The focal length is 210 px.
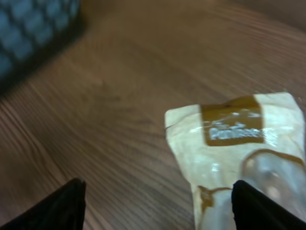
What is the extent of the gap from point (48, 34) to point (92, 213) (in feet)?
0.853

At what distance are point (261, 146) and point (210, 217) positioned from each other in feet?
0.314

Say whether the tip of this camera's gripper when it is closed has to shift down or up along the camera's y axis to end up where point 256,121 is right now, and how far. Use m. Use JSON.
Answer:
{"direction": "up", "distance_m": 0.027}

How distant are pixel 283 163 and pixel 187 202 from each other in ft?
0.373

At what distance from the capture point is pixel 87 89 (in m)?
0.317

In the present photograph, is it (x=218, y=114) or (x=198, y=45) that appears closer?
(x=218, y=114)

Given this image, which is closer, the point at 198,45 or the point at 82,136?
the point at 82,136

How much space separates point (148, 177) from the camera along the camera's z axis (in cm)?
24.3

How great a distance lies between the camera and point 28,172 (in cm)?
27.3

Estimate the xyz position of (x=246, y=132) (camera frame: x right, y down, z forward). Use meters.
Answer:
(0.108, 0.020, 0.232)

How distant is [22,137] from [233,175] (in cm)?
28.4

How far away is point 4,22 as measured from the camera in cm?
26.2

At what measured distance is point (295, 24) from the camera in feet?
0.998

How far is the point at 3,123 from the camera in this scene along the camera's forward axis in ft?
1.036

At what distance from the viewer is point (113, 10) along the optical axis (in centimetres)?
39.4

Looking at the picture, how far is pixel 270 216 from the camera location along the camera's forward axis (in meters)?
0.061

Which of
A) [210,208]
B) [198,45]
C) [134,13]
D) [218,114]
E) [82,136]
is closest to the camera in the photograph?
[210,208]

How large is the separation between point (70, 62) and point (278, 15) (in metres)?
0.345

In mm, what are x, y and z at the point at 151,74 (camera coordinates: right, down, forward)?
(-2, -61, 310)

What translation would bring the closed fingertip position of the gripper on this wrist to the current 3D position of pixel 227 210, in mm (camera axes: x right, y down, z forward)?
(74, 66, 118)

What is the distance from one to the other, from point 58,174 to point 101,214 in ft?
0.252

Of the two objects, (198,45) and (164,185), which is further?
(198,45)

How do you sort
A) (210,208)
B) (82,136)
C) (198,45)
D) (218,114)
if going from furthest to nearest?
(198,45), (82,136), (218,114), (210,208)

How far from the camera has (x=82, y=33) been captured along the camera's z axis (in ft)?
1.241

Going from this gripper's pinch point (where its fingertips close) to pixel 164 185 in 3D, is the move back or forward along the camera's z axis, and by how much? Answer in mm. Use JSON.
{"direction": "forward", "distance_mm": 141}

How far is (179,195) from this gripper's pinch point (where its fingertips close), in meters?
0.147

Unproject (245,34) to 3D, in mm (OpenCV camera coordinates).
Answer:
(145, -126, 315)
